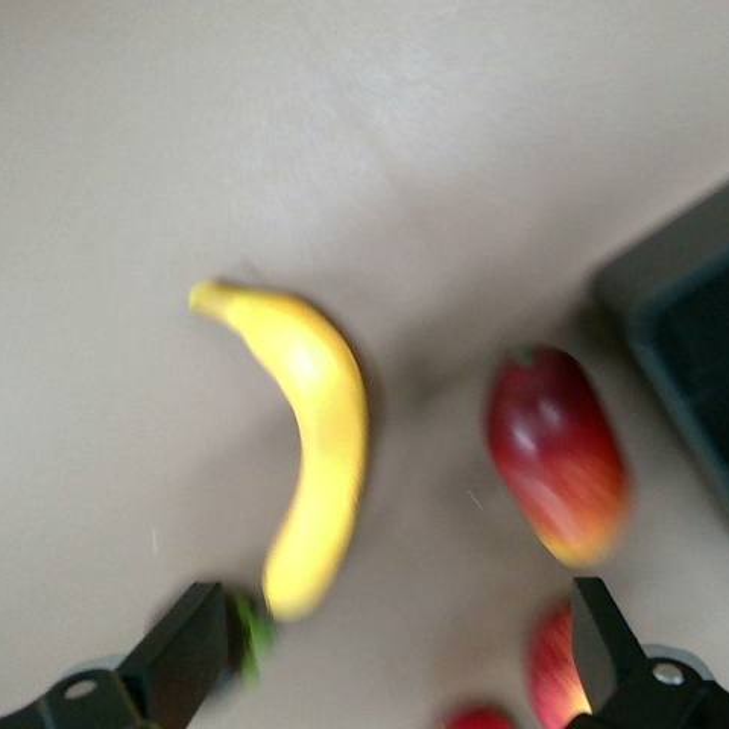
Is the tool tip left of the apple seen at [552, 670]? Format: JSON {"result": true}
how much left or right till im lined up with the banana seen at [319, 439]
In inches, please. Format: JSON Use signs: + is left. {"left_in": 1.9}
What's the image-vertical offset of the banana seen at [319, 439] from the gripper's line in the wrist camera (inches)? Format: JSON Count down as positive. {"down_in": -0.7}
